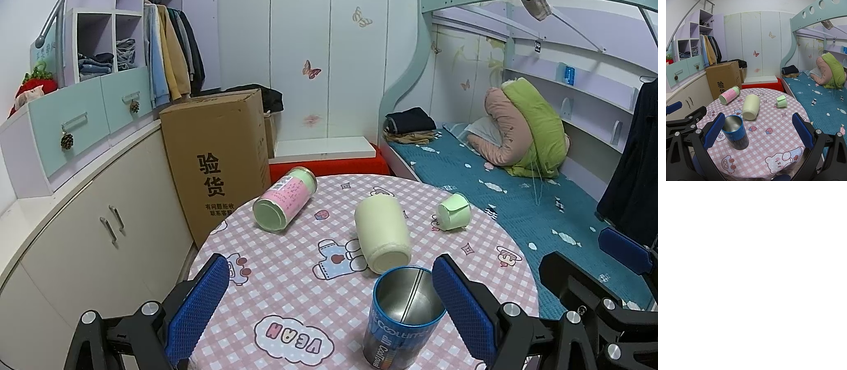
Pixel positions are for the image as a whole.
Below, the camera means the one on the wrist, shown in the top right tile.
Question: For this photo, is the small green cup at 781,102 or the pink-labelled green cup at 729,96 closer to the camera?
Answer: The small green cup.

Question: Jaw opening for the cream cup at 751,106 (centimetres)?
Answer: 7.3 centimetres.

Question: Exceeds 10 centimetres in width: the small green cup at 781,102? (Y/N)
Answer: N.

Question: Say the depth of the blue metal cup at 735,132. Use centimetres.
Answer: 19.3 centimetres.

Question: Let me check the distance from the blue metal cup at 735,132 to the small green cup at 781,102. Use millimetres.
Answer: 274 millimetres.

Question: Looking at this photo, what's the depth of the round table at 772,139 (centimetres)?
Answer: 27.1 centimetres.

